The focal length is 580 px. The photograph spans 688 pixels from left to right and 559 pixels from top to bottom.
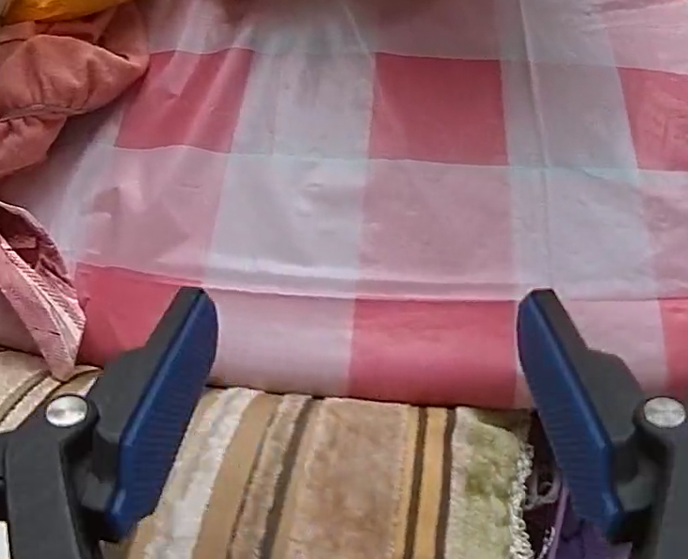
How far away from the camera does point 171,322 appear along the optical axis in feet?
0.348

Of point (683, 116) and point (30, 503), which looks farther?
point (683, 116)

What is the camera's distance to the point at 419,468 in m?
0.169

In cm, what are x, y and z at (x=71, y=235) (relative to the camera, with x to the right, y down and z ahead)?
(-11.4, -1.4, 22.3)

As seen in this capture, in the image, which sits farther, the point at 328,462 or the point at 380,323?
the point at 380,323

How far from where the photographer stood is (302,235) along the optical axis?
0.712 ft

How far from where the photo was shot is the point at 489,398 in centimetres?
19.4

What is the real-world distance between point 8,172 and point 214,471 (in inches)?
6.18

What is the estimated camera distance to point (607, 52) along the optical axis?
236mm

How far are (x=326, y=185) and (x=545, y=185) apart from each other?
86 mm

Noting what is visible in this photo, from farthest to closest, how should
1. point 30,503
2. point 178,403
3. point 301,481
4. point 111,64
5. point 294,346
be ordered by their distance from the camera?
point 111,64, point 294,346, point 301,481, point 178,403, point 30,503

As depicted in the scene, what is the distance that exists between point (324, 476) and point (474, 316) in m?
0.080

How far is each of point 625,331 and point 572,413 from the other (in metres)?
0.125

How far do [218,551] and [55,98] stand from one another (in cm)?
18.8

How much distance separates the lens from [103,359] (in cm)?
20.7

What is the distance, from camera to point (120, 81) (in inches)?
9.20

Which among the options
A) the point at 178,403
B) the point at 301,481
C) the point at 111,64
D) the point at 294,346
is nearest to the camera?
the point at 178,403

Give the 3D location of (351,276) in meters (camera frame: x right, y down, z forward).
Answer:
(0.003, -0.001, 0.210)

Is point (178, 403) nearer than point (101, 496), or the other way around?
point (101, 496)

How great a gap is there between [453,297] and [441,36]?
12.4 cm

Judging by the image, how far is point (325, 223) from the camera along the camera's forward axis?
0.218m

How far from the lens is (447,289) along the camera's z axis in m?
0.205

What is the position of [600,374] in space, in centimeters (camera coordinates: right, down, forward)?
(4.2, 1.7, 8.9)
